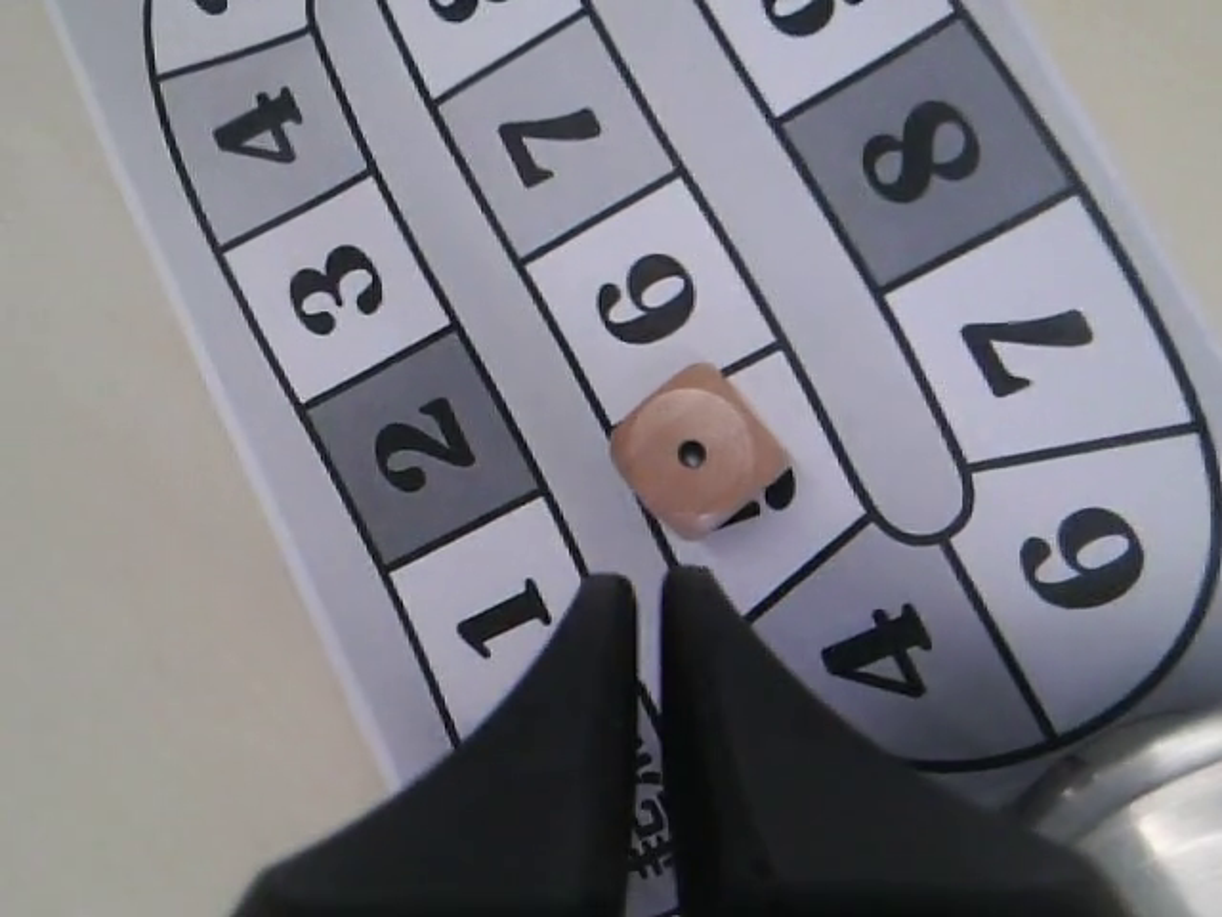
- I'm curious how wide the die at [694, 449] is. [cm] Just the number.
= 3
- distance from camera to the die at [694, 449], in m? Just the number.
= 0.19
